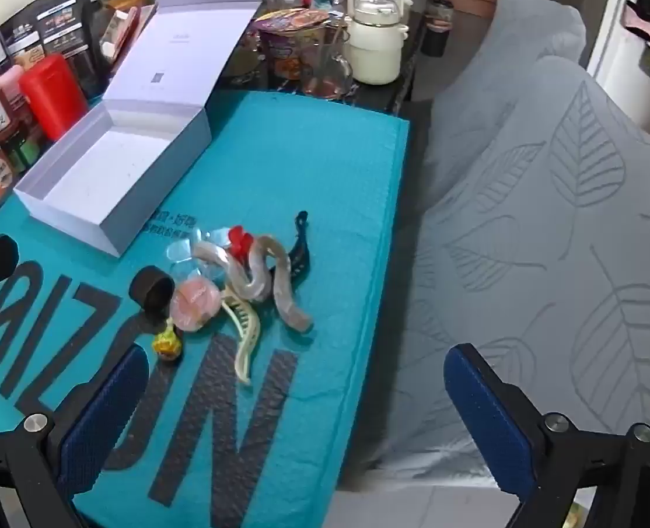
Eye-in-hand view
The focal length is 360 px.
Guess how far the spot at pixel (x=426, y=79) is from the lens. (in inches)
78.5 in

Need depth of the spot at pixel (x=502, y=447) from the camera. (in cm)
7.4 cm

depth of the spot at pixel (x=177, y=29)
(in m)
0.474 m

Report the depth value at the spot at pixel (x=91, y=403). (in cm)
6.9 cm

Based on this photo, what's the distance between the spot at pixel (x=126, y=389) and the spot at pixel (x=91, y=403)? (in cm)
1.7 cm

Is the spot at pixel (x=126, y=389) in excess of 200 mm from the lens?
No

